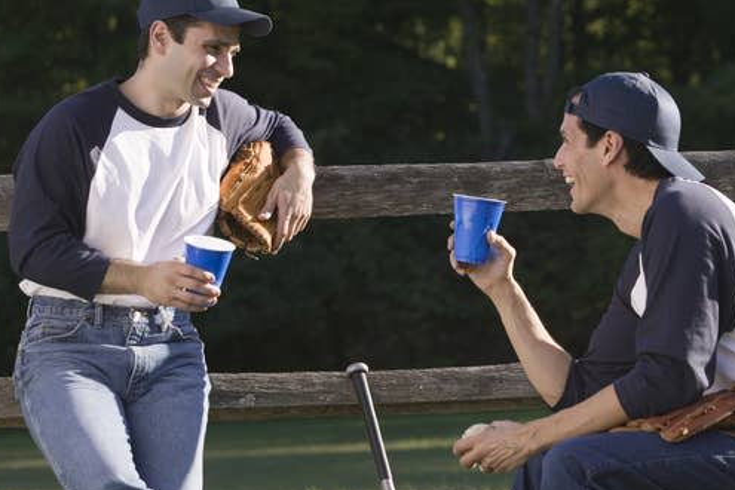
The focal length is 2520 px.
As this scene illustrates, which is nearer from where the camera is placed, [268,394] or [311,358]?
[268,394]

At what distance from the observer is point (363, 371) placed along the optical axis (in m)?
5.76

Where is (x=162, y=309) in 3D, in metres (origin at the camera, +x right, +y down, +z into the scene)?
(-0.46, 0.14, 5.65)

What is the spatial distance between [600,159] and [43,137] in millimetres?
1234

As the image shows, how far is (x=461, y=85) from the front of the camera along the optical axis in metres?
43.8

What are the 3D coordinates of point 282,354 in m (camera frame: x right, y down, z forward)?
(-1.35, 1.74, 40.26)

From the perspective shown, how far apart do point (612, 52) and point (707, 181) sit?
3878cm

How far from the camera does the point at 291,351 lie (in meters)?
40.3

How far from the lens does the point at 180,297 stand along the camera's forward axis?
5.32m

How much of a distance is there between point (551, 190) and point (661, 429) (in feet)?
7.83

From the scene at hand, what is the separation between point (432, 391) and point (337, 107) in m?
35.3

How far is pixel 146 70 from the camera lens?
5774 mm

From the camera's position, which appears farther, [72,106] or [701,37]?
[701,37]

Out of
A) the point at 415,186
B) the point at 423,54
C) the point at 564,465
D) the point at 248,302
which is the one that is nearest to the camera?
the point at 564,465

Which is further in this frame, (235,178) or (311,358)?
(311,358)

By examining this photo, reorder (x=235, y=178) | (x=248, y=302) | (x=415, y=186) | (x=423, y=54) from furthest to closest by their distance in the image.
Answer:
(x=423, y=54), (x=248, y=302), (x=415, y=186), (x=235, y=178)

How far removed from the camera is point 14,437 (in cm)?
3203

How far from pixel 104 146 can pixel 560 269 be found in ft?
111

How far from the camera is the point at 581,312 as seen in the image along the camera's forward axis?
130 feet

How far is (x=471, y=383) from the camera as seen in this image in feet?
23.4

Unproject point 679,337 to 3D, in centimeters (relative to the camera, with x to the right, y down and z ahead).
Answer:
(59, 18, 480)

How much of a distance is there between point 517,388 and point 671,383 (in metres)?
2.33

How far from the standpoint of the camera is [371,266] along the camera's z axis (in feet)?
128
